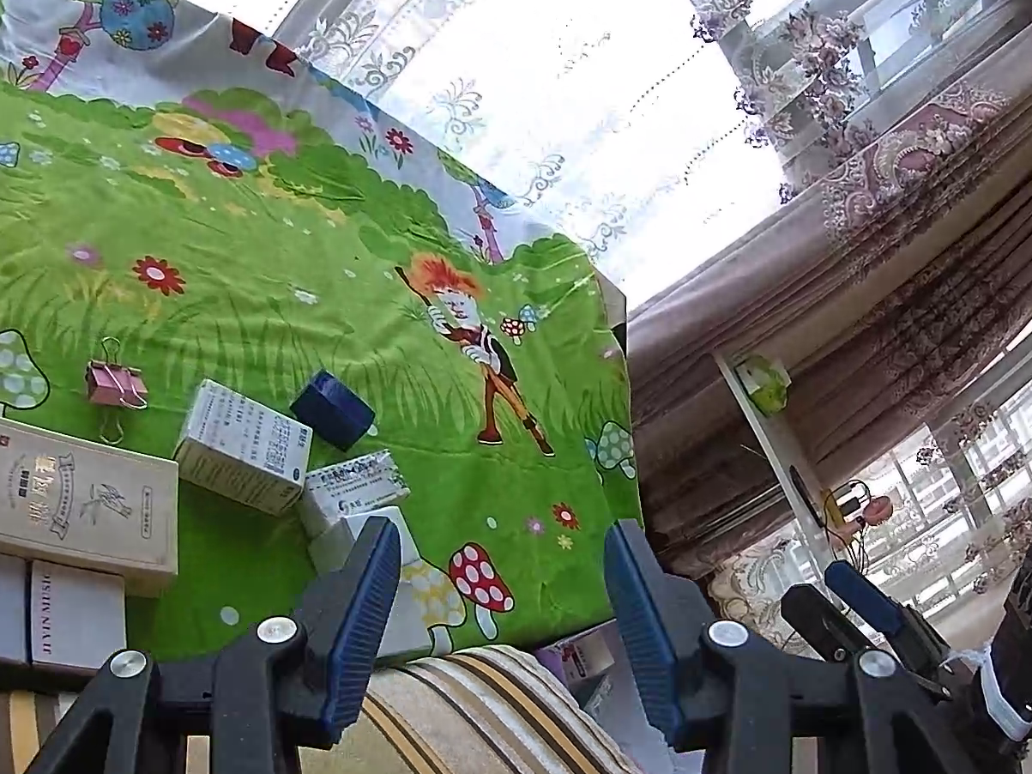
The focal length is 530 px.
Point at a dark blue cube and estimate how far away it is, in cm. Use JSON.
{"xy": [335, 410], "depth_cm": 32.7}
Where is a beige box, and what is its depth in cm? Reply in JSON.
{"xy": [69, 515], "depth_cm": 14.9}
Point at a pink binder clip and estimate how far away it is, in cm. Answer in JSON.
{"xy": [115, 391], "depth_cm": 21.9}
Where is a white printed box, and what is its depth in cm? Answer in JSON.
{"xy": [245, 444], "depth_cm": 24.7}
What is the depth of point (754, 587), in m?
1.683
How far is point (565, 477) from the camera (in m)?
0.539
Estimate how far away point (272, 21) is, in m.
0.539
